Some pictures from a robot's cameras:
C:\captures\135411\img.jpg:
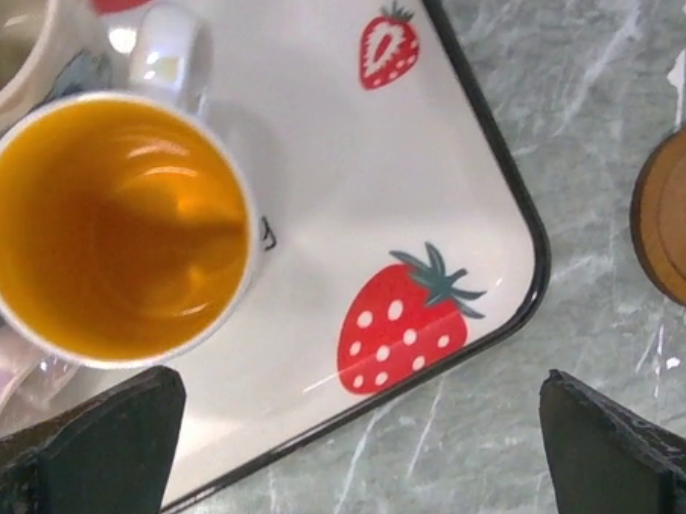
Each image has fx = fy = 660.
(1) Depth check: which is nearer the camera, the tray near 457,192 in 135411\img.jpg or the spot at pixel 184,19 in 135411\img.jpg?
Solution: spot at pixel 184,19 in 135411\img.jpg
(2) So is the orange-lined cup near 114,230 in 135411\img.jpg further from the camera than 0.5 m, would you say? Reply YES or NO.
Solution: NO.
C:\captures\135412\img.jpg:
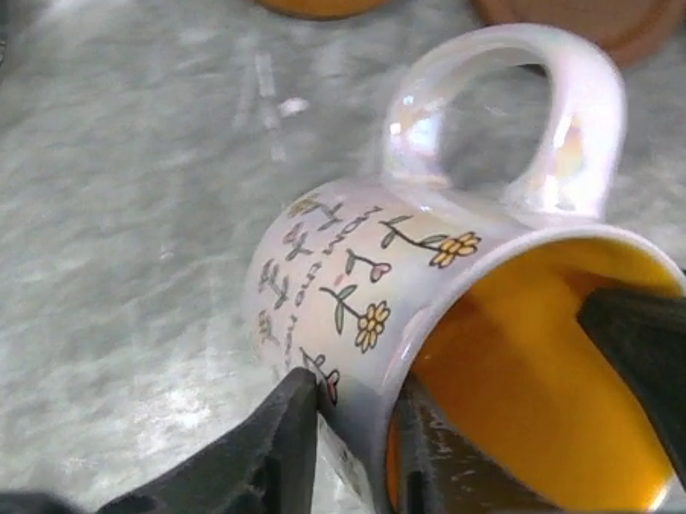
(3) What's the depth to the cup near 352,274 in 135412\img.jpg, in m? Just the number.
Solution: 0.143
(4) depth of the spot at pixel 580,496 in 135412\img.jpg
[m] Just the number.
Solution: 0.163
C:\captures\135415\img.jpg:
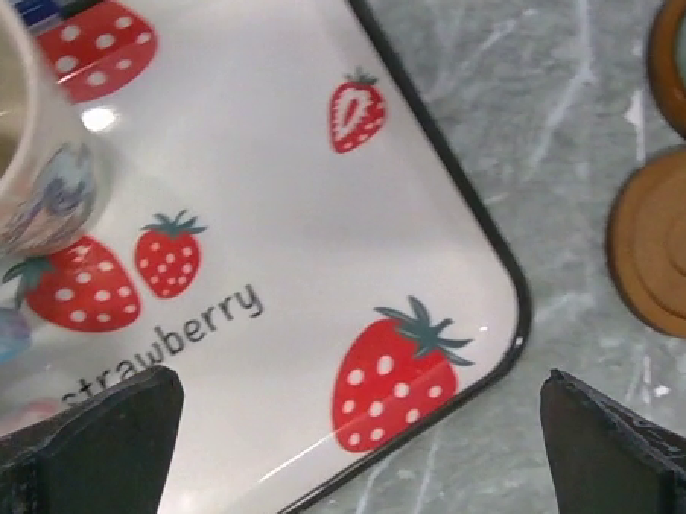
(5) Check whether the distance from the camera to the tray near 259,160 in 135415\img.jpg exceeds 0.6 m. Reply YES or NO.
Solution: NO.
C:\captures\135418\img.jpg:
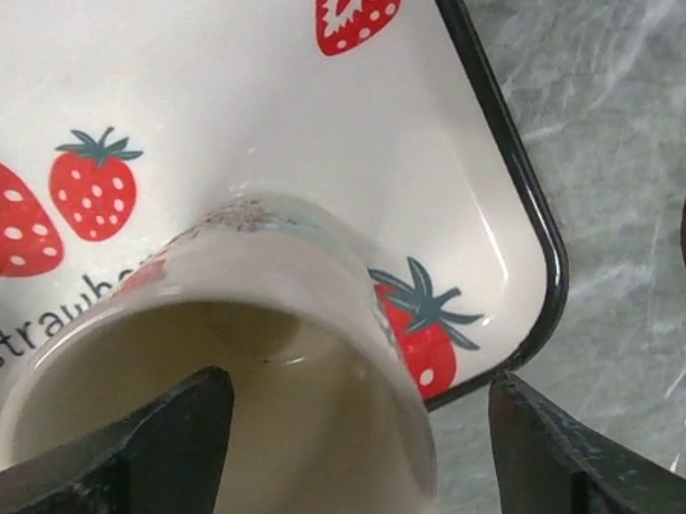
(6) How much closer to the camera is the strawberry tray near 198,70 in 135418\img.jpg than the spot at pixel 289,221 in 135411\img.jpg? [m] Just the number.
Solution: 0.089
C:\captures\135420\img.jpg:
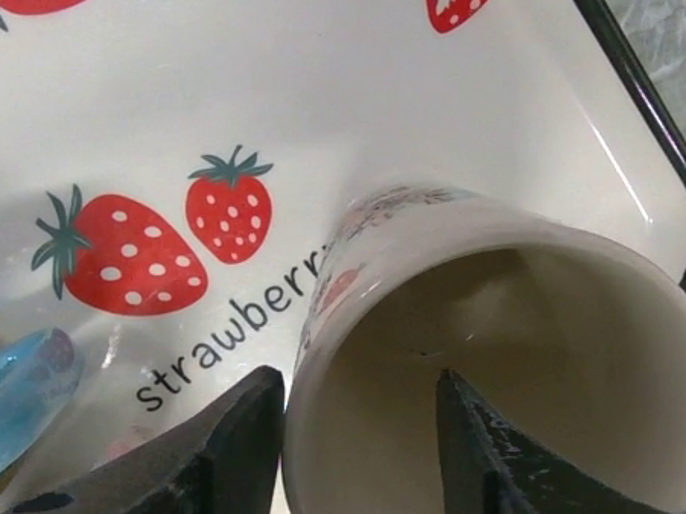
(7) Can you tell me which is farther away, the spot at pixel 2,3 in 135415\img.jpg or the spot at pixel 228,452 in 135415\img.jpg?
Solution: spot at pixel 228,452 in 135415\img.jpg
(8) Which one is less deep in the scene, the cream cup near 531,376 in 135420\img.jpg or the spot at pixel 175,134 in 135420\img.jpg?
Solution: cream cup near 531,376 in 135420\img.jpg
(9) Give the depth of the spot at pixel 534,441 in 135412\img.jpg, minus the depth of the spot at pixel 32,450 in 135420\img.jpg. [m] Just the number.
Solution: -0.101
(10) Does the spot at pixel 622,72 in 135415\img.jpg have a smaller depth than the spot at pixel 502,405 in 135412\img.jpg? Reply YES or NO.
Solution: NO.
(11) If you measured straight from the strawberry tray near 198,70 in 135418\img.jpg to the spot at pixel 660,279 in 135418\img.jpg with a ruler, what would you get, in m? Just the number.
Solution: 0.209
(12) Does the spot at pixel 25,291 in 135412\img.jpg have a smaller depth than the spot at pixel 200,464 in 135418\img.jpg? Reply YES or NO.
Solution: NO.
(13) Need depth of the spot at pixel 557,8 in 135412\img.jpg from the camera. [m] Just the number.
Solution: 0.271
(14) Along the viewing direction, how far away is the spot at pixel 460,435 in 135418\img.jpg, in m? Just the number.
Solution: 0.298
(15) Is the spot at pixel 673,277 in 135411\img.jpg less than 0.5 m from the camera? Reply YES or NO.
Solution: YES.
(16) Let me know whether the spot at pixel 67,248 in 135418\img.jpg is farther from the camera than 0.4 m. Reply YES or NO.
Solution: NO.
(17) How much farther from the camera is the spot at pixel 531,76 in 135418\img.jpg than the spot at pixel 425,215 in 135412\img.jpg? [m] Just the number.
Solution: 0.108
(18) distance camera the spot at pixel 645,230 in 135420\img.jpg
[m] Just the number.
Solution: 0.259
